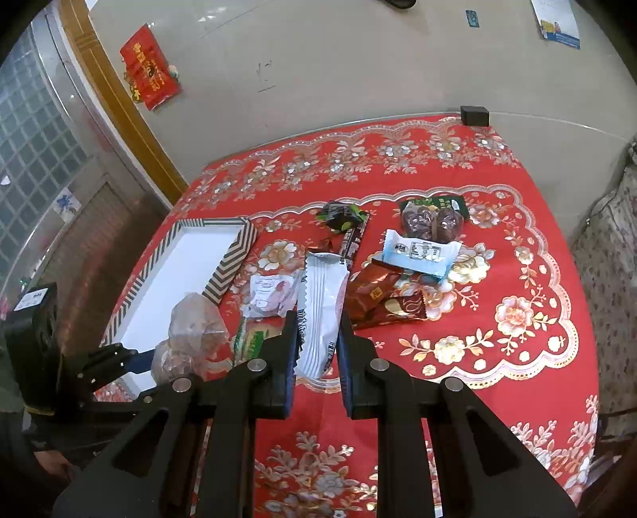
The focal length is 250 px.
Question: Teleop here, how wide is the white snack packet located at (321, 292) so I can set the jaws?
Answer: 18 mm

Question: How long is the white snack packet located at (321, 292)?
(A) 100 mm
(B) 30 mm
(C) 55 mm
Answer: C

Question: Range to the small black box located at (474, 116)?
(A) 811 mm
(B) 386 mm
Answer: B

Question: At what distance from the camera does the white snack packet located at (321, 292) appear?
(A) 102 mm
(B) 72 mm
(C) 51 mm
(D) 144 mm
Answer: A

